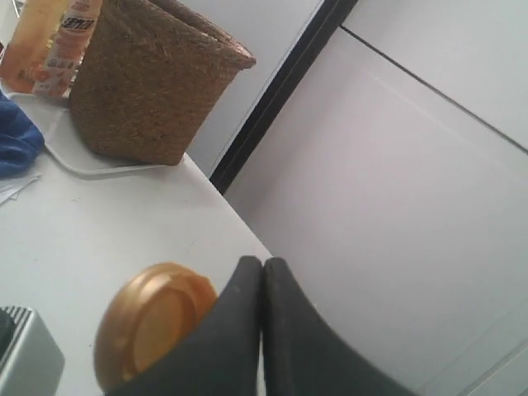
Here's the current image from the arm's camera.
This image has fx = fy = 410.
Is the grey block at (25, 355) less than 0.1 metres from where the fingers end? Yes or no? Yes
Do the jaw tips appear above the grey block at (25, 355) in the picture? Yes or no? Yes
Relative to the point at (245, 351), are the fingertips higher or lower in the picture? Higher
